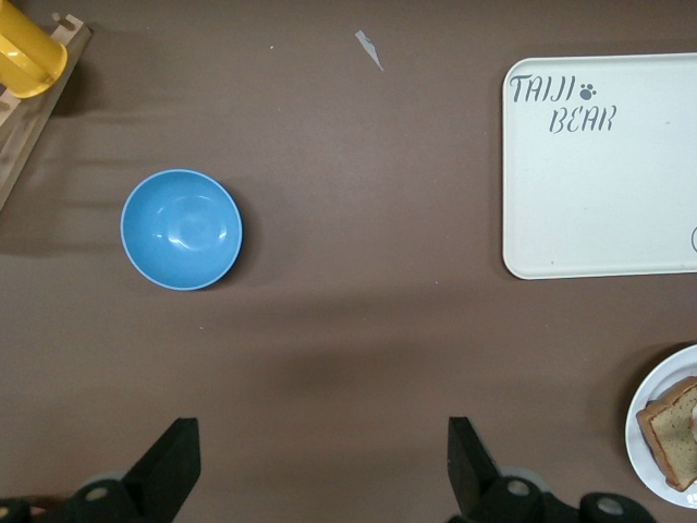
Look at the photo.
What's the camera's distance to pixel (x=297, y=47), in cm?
49.5 centimetres

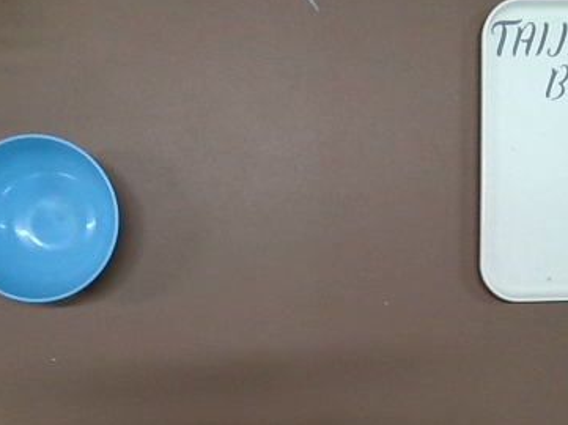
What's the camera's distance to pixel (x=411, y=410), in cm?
54.3 centimetres

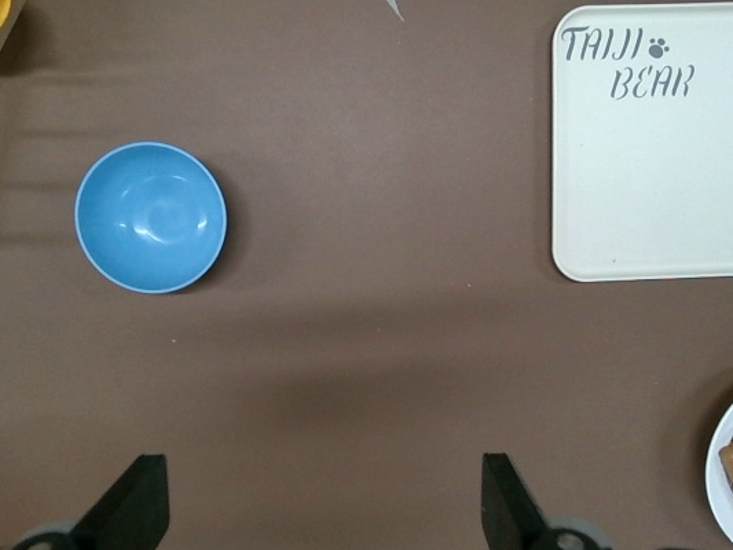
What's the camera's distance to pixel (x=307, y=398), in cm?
54.5 centimetres

